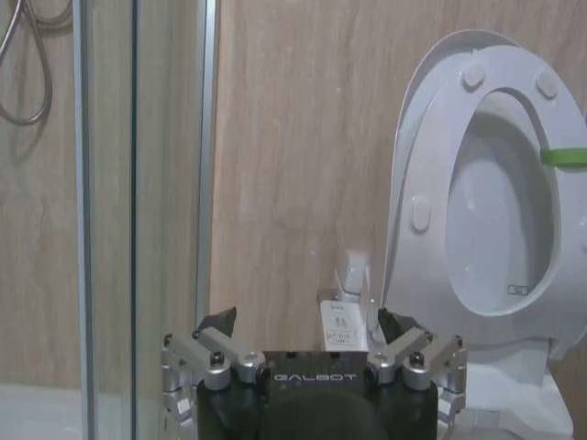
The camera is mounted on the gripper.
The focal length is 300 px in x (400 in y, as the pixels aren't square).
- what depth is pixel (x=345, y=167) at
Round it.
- ~76cm
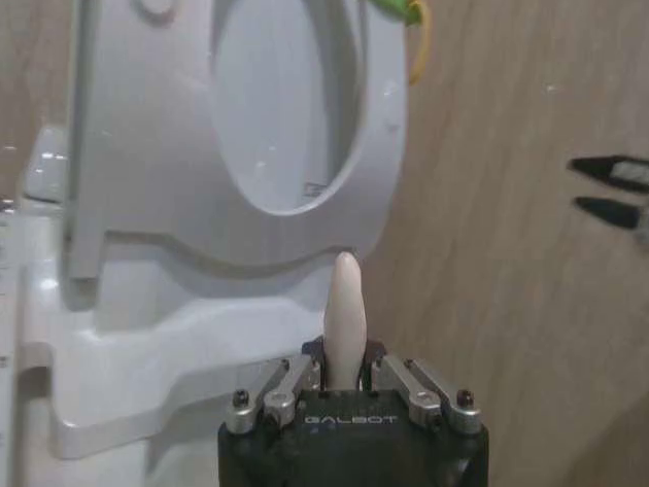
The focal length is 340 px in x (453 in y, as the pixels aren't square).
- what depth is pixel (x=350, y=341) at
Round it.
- ~17cm
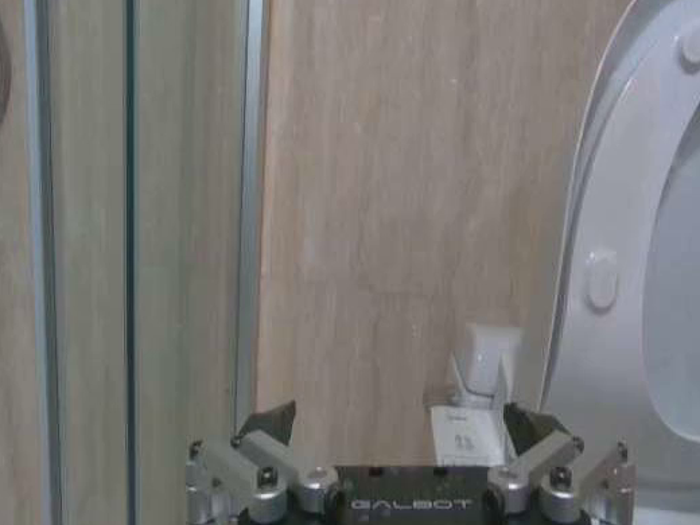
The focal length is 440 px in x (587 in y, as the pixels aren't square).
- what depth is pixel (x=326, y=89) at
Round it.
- ~69cm
